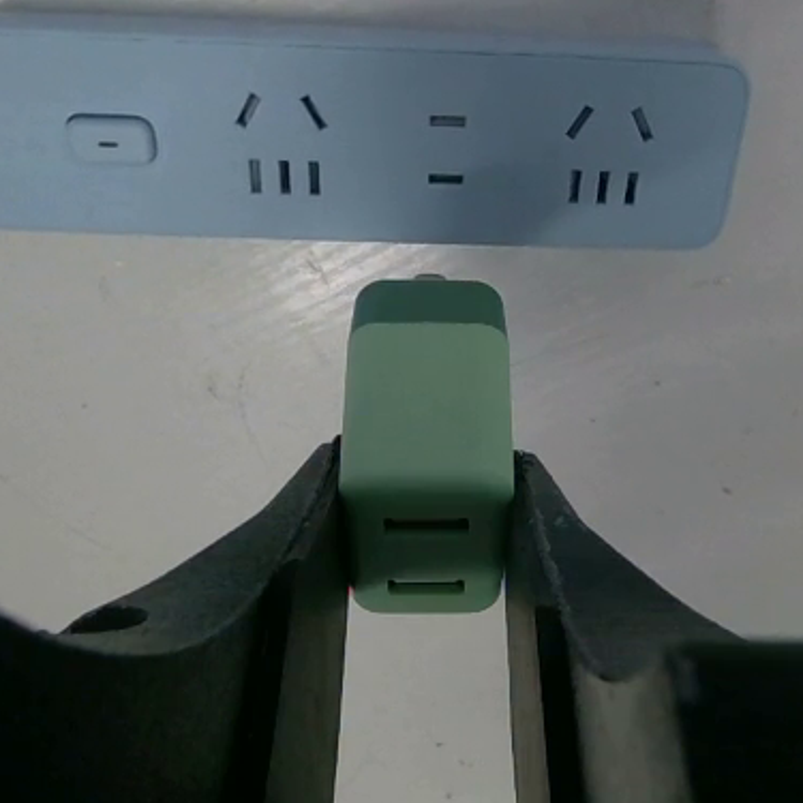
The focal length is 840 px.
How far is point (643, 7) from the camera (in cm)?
19.2
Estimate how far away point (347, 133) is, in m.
0.178
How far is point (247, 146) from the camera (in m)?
0.178
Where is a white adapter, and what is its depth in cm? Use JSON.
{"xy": [73, 123], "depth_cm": 17.3}
